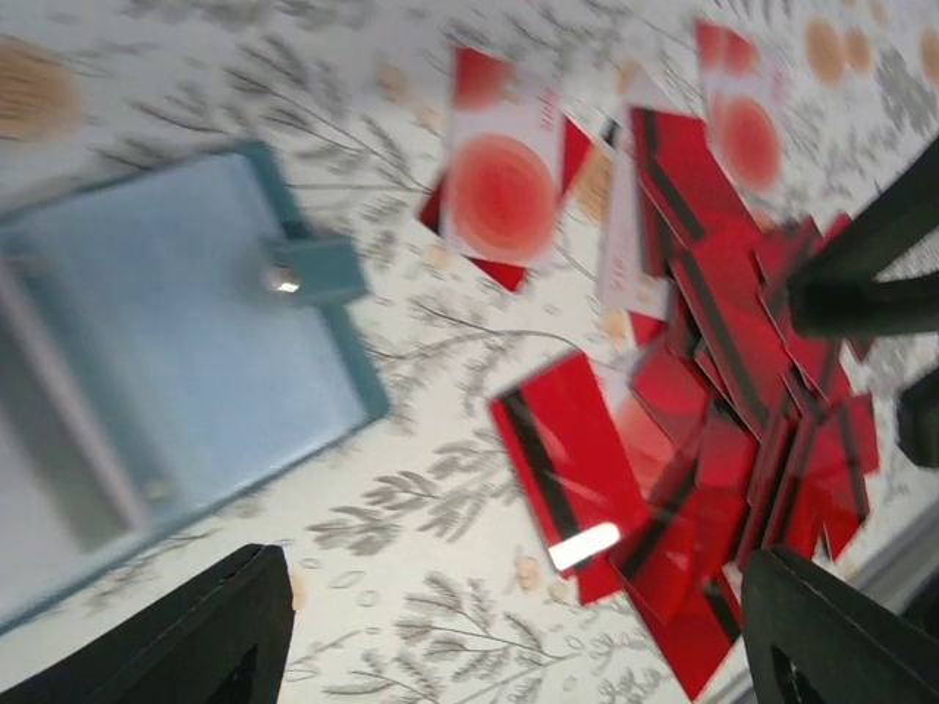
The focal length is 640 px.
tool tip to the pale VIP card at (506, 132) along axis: 0.21 meters
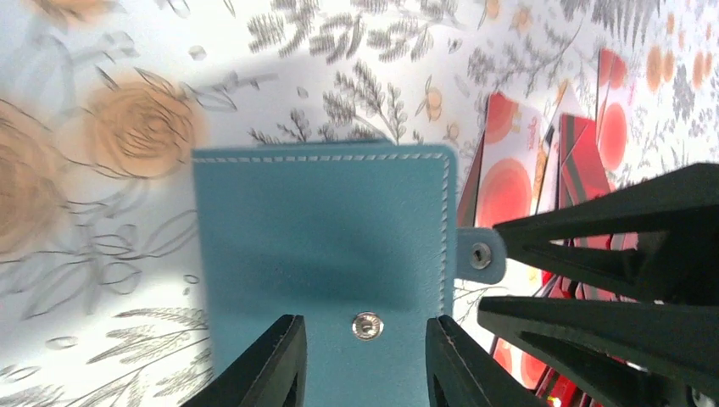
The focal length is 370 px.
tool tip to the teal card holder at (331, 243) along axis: 0.02 meters
